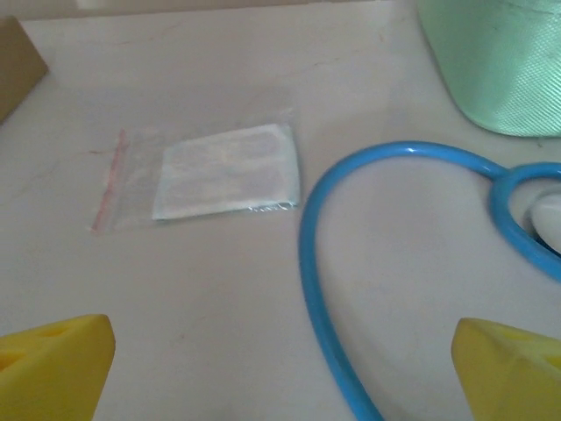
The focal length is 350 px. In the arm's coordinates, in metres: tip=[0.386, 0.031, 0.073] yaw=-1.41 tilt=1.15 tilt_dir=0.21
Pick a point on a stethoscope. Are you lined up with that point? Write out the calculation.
Stethoscope: at (538, 250)
Where the gripper would land if lowered vertically: (299, 384)
Offset right in the image ≈ 0.112 m
Offset up in the image ≈ 0.053 m
Image right, in the arm's axes = (cos(yaw), sin(yaw)) = (cos(-1.41), sin(-1.41)) = (0.160, -0.987)
Image up, in the arm's axes = (-sin(yaw), cos(yaw)) = (0.987, 0.160)
Move = offset right * image right + offset up * image up = 0.112 * (0.160, -0.987) + 0.053 * (0.987, 0.160) = (0.070, -0.102) m
Goal = tip + move = (0.386, 0.031) + (0.070, -0.102) = (0.456, -0.071) m
Distance to move = sqrt(0.070^2 + (-0.102)^2) = 0.124 m
Lined up (within 0.02 m)? 0.124 >= 0.02, so no
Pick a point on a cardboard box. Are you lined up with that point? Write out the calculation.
Cardboard box: at (22, 65)
Where the gripper would land if lowered vertically: (299, 384)
Offset right in the image ≈ -0.240 m
Offset up in the image ≈ 0.259 m
Image right, in the arm's axes = (cos(yaw), sin(yaw)) = (cos(-1.41), sin(-1.41)) = (0.160, -0.987)
Image up, in the arm's axes = (-sin(yaw), cos(yaw)) = (0.987, 0.160)
Move = offset right * image right + offset up * image up = -0.240 * (0.160, -0.987) + 0.259 * (0.987, 0.160) = (0.217, 0.278) m
Goal = tip + move = (0.386, 0.031) + (0.217, 0.278) = (0.603, 0.309) m
Distance to move = sqrt(0.217^2 + 0.278^2) = 0.353 m
Lined up (within 0.02 m)? 0.353 >= 0.02, so no
